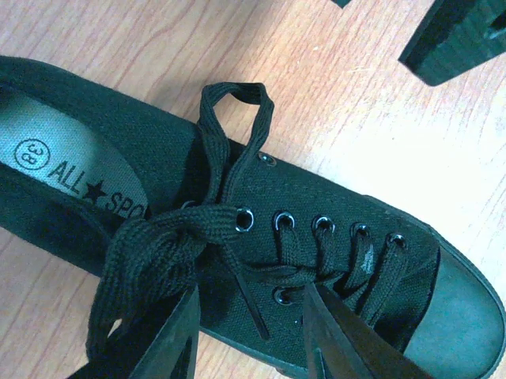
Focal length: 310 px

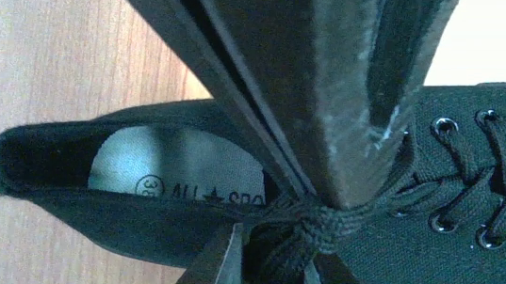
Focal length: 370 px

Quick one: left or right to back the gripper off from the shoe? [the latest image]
left

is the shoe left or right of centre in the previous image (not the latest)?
left

